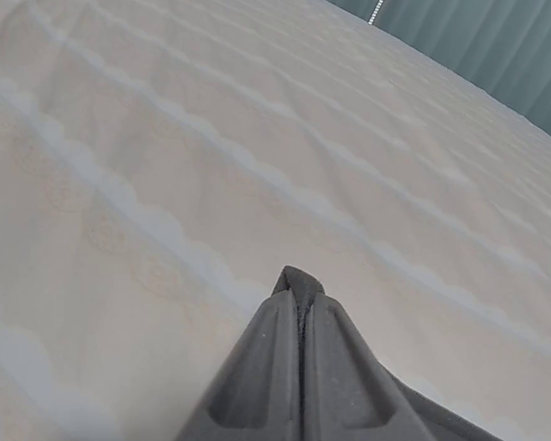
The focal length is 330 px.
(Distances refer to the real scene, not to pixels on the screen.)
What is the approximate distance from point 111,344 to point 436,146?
35.0 cm

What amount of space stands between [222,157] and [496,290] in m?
0.205

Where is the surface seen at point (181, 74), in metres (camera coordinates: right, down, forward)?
(-0.078, -0.113, 0.240)

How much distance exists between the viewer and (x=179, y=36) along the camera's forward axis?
289 millimetres

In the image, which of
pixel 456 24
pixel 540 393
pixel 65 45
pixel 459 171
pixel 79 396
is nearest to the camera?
pixel 79 396

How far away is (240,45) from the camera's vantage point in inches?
12.84

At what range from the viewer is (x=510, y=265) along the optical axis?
0.752 ft

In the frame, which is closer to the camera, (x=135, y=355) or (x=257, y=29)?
(x=135, y=355)

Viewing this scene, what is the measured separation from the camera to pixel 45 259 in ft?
0.383

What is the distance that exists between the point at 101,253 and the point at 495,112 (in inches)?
33.06

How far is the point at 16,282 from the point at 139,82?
0.162 meters

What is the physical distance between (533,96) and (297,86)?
4.328 feet

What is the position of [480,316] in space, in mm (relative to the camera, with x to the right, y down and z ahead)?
(122, 64, 182)

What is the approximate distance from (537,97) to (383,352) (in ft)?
4.779

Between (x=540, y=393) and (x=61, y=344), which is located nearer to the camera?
(x=61, y=344)

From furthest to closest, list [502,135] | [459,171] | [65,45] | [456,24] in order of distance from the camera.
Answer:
1. [456,24]
2. [502,135]
3. [459,171]
4. [65,45]

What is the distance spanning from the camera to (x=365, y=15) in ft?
3.739

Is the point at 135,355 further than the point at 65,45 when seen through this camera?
No

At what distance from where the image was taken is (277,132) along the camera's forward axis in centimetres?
23.5

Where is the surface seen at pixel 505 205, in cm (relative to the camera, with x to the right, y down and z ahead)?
(24.2, -0.4, 30.2)

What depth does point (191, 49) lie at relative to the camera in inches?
10.93

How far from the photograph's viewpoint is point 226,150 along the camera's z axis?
20.0cm

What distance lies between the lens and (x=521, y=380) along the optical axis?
0.514 ft
